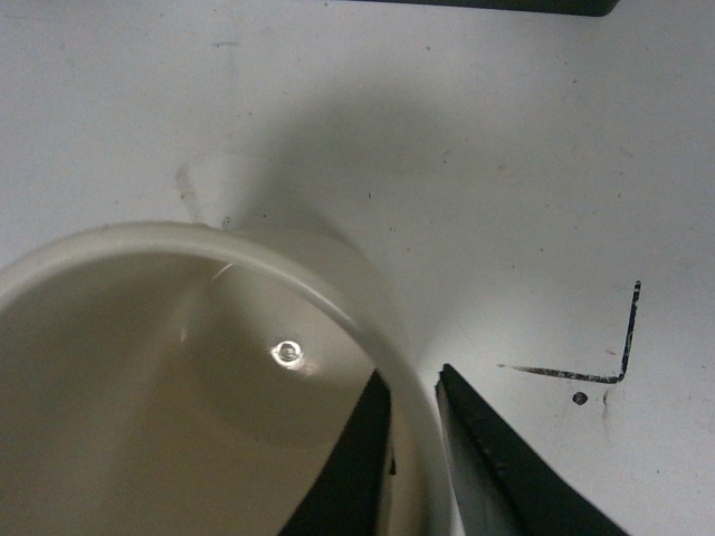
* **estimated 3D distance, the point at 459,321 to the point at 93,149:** 150 mm.
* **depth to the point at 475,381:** 155 mm.
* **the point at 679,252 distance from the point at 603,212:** 28 mm.
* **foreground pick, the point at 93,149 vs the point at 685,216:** The point at 685,216.
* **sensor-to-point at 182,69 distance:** 161 mm.
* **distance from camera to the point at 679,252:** 145 mm.
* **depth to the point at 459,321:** 154 mm.
